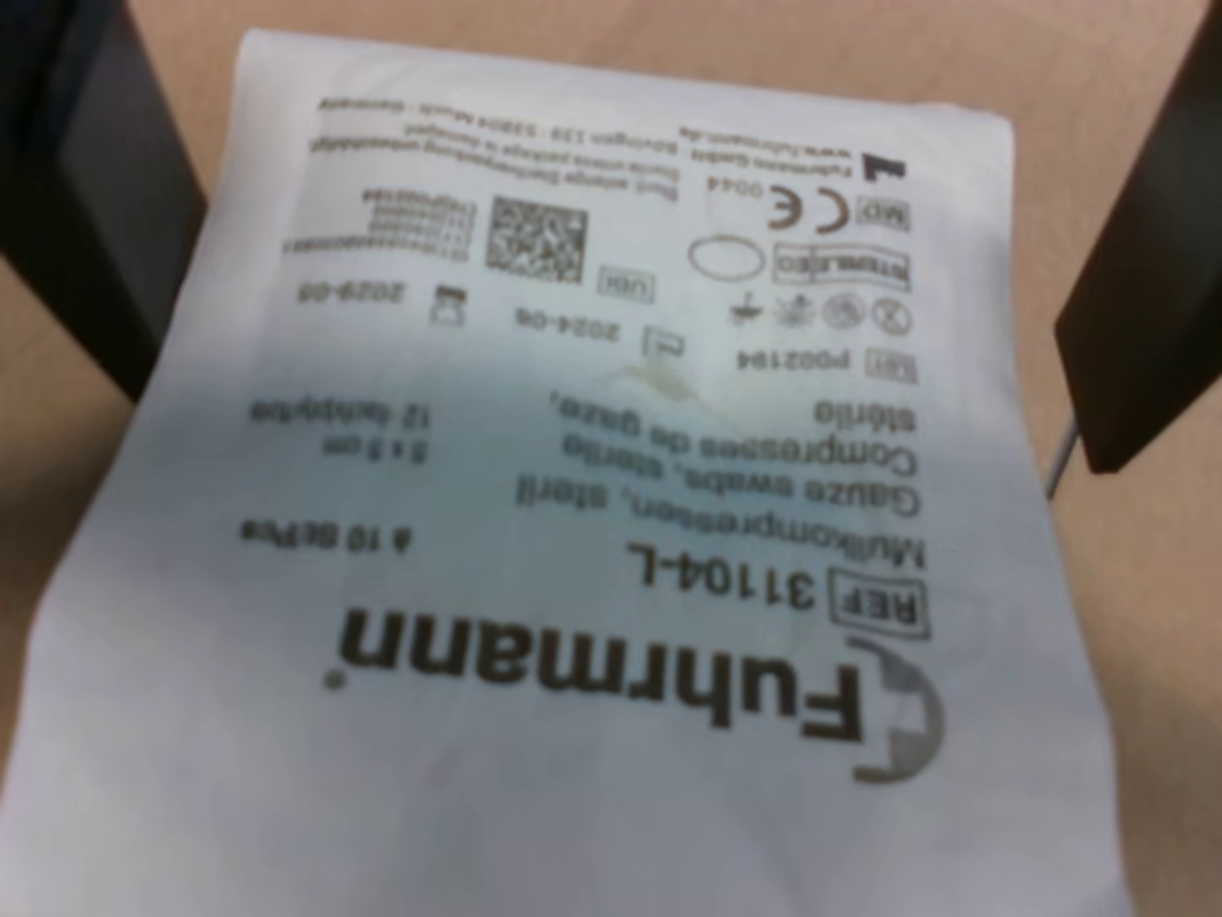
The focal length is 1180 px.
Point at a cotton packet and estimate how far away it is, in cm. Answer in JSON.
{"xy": [573, 514], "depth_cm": 8.3}
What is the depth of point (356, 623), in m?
0.078
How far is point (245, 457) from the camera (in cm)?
8.5
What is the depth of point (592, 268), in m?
0.097
